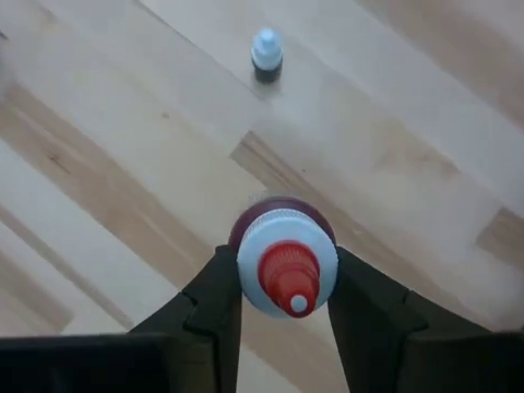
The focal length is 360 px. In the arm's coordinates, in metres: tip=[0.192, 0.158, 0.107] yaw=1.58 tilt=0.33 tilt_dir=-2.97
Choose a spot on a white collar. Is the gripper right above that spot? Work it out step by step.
White collar: pixel (249, 268)
Spot straight below the gripper: (283, 259)
Error right in the image: about -0.010 m
Error up in the image: about 0.002 m
Image right, in the arm's axes = (cos(yaw), sin(yaw)) = (cos(1.58), sin(1.58)) = (-0.009, 1.000)
Image up, in the arm's axes = (-sin(yaw), cos(yaw)) = (-1.000, -0.009)
Move = error right * image right + error up * image up = -0.010 * (-0.009, 1.000) + 0.002 * (-1.000, -0.009) = (-0.002, -0.010) m
Target = tip + move = (0.192, 0.158) + (-0.002, -0.010) = (0.190, 0.148) m
Distance to move = sqrt((-0.002)^2 + (-0.010)^2) = 0.010 m
Lined up (within 0.02 m)? 0.010 < 0.02, so yes
